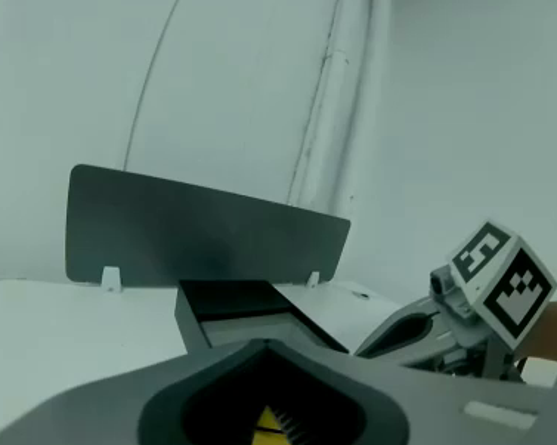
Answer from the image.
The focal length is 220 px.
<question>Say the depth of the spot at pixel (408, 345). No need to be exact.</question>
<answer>17 centimeters</answer>
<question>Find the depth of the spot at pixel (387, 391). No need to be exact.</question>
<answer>5 centimeters</answer>
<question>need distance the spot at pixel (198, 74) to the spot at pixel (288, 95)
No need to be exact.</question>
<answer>29 centimeters</answer>
